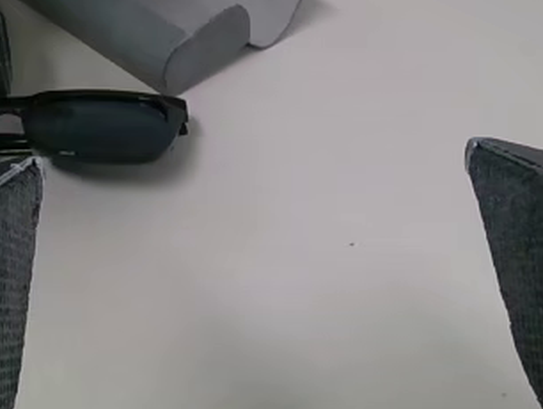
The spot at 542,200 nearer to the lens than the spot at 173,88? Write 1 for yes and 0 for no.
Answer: 1
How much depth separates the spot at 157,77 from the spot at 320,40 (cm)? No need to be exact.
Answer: The gap is 6 cm.
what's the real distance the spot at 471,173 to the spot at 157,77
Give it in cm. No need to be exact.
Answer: Around 22 cm.
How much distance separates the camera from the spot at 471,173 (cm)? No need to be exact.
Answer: 11 cm or so.
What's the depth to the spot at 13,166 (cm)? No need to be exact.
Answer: 9 cm from the camera.
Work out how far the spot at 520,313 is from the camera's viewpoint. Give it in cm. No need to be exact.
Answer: The camera is 9 cm from the spot at 520,313.
